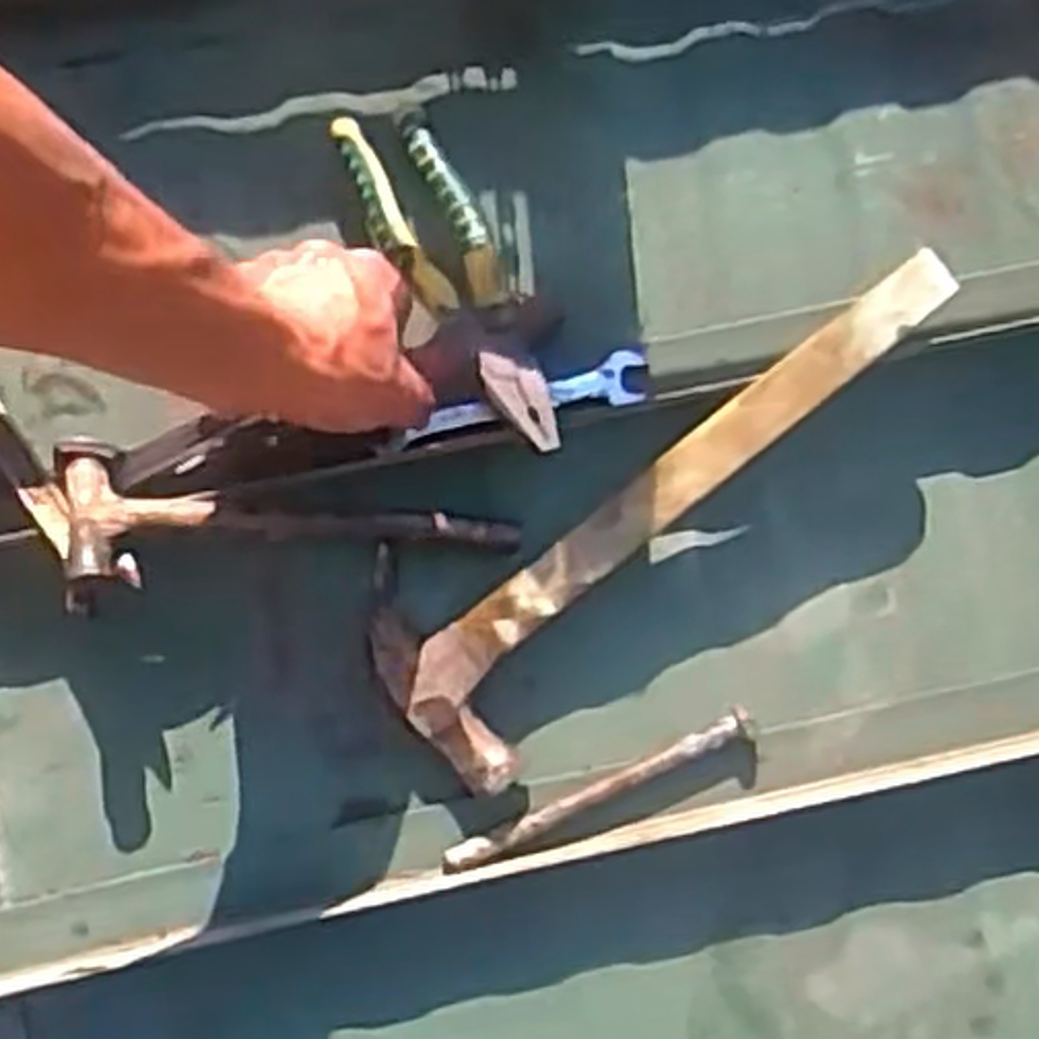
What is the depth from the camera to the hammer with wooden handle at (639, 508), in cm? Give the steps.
Edges: (926, 247), (451, 765)
Actual size across the view ≈ 33.3 cm
Apparent size = sqrt((926 - 451)^2 + (765 - 247)^2) = 703 px
Focal length ≈ 1330 px
Depth = focal length * actual size / apparent size = 1330 * 33.3 / 703 = 63.0 cm
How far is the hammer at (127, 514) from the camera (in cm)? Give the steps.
Edges: (65, 549), (515, 526)
Actual size across the view ≈ 21.1 cm
Apparent size = sqrt((515 - 65)^2 + (549 - 526)^2) = 451 px
Depth = focal length * actual size / apparent size = 1330 * 21.1 / 451 = 62.2 cm
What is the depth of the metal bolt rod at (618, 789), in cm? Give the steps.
Edges: (443, 872), (752, 722)
Actual size across the view ≈ 16.5 cm
Apparent size = sqrt((752 - 443)^2 + (872 - 722)^2) = 343 px
Depth = focal length * actual size / apparent size = 1330 * 16.5 / 343 = 64.0 cm
